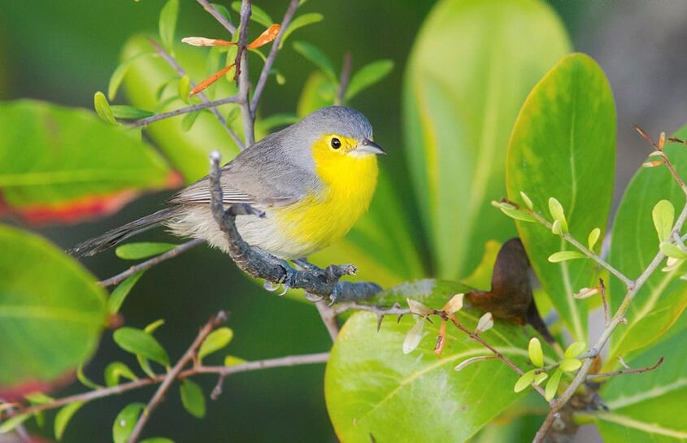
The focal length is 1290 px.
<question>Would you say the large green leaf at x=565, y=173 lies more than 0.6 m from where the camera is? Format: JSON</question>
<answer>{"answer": false}</answer>
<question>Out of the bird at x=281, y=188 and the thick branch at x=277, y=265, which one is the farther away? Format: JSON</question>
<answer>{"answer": "bird"}</answer>
